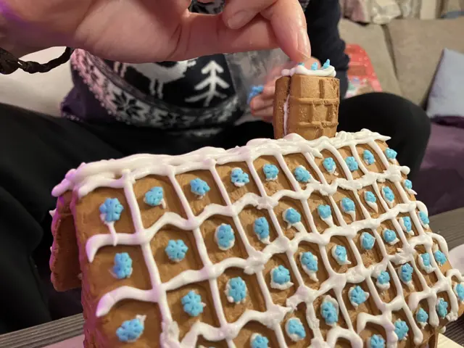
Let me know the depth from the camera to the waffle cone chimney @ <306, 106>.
31.7 cm
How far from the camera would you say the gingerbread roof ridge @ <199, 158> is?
28.4 cm
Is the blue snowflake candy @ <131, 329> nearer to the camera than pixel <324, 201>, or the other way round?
the blue snowflake candy @ <131, 329>
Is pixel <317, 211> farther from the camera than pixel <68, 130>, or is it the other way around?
pixel <68, 130>
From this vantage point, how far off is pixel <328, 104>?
32.3 cm
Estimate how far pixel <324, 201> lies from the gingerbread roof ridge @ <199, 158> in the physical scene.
6.1 cm
